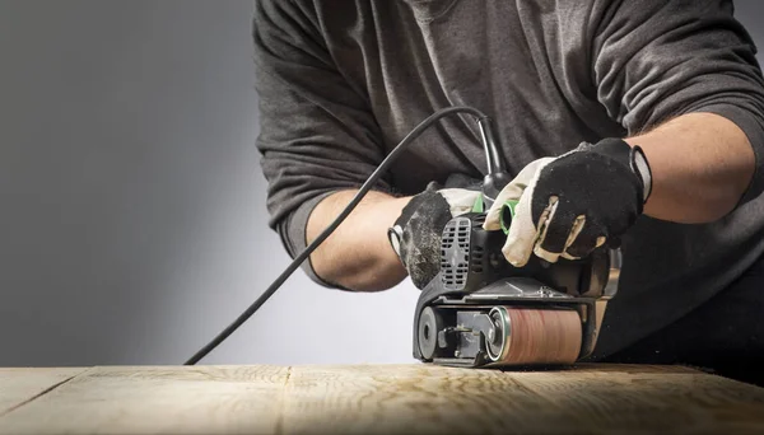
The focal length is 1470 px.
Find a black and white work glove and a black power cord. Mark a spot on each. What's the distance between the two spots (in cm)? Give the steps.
Black and white work glove: pixel (573, 201), depth ≈ 120.0 cm
Black power cord: pixel (349, 207), depth ≈ 153.1 cm
Offset across the image ≈ 19.1 cm
Depth offset = 153.1 − 120.0 = 33.1 cm
Total distance = √(offset across the image² + depth offset²) = √(19.1² + 33.1²) = 38.2 cm
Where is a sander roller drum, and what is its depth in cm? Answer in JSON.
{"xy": [534, 336], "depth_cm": 120.6}
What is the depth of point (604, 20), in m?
1.456
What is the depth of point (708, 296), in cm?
159.2
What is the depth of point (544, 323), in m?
1.214
